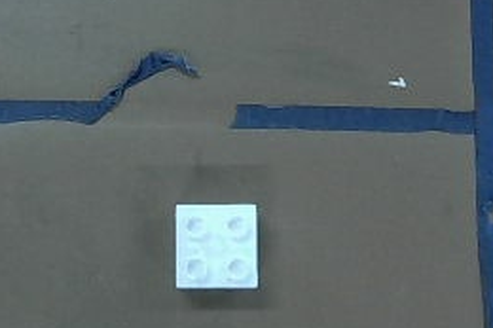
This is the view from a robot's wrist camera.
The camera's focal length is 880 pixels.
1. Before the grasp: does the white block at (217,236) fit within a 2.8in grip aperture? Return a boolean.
true
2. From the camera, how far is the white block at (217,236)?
0.337m
